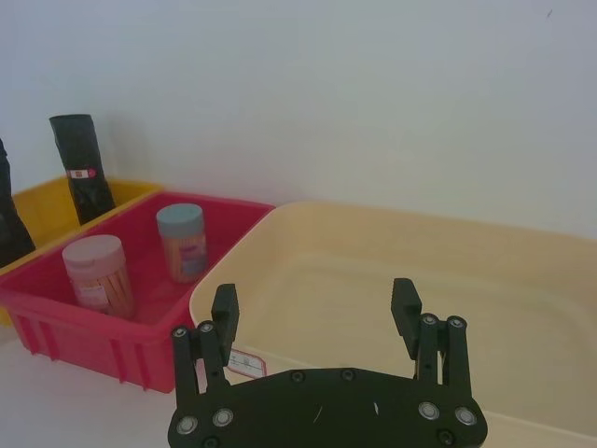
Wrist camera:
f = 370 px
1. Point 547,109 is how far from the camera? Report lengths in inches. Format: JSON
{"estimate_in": 13.2}
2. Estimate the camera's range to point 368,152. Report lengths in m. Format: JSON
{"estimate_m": 0.409}
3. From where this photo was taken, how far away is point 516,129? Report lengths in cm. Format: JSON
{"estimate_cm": 35.1}
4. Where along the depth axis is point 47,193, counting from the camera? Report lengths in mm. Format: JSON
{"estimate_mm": 514}
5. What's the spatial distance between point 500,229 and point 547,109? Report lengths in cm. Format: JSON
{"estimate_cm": 12.3}
